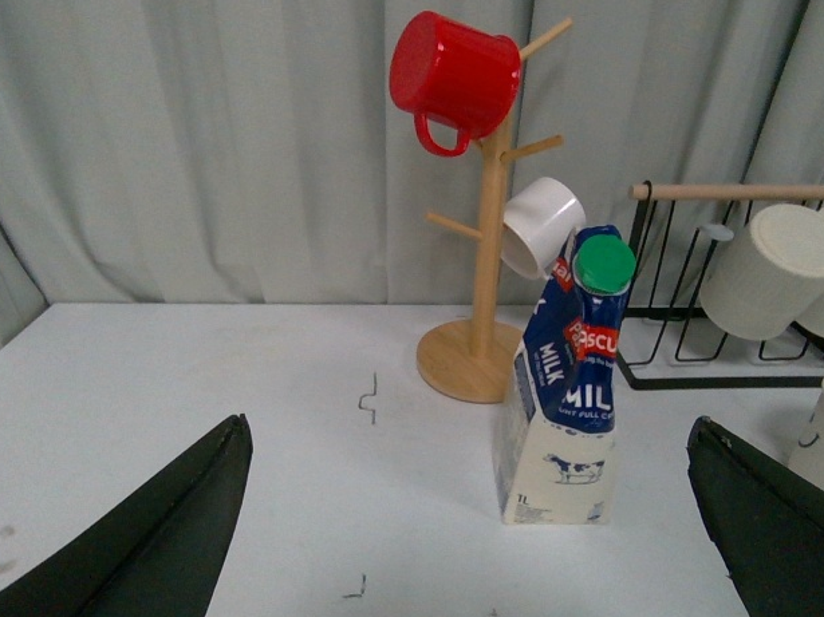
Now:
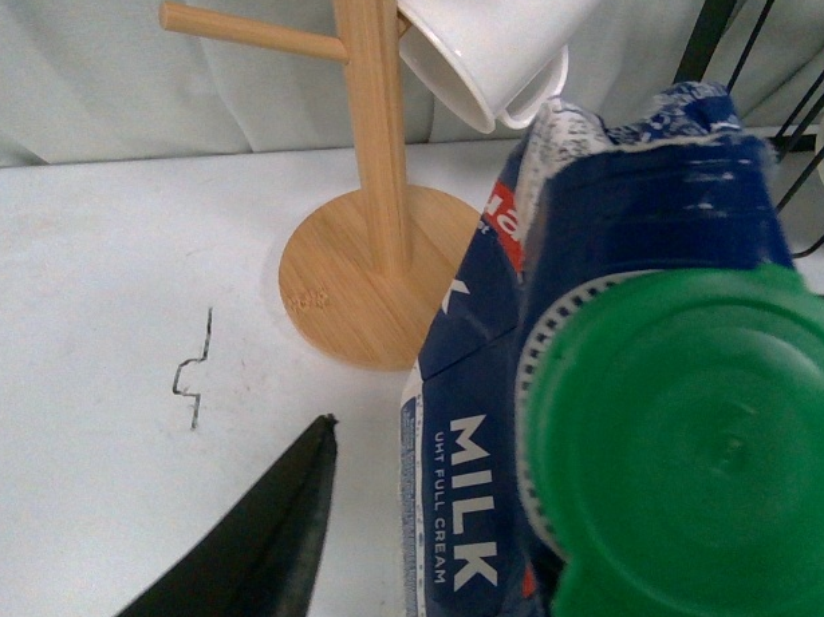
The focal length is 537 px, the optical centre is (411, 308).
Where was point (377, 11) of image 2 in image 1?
[497, 221]
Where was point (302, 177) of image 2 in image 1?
[419, 316]
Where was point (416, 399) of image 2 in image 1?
[522, 351]
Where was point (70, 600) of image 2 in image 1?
[317, 491]
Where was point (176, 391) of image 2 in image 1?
[361, 407]
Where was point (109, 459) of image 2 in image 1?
[327, 435]
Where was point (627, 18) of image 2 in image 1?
hidden
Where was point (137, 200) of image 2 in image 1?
[323, 322]
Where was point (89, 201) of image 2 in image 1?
[294, 321]
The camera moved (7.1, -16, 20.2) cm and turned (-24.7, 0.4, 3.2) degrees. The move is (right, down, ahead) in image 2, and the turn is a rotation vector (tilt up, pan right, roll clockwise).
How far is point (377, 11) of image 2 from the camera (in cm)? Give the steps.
Match in image 1: (497, 221)
Lens distortion: small
Corrected for the turn = (497, 221) rotated by (24.7, -0.4, -3.2) degrees = (496, -59)
Disparity in x = 496 − 377 = 119 px
Pixels from centre = 496 − 411 = 85 px
Depth = (focal length × move right − pixels from centre × move ahead) ÷ disparity = (537 × 7.1 − 85 × 20.2) ÷ 119 = (3812.7 − 1717) ÷ 119 = 2095.7 ÷ 119 = 17.6 cm
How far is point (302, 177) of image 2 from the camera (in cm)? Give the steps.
Match in image 1: (419, 316)
Lens distortion: small
Corrected for the turn = (419, 316) rotated by (24.7, -0.4, -3.2) degrees = (409, 70)
Disparity in x = 409 − 302 = 107 px
Pixels from centre = 409 − 411 = -2 px
Depth = (focal length × move right − pixels from centre × move ahead) ÷ disparity = (537 × 7.1 − (-2) × 20.2) ÷ 107 = (3812.7 − (-40.4)) ÷ 107 = 3853.1 ÷ 107 = 36.0 cm
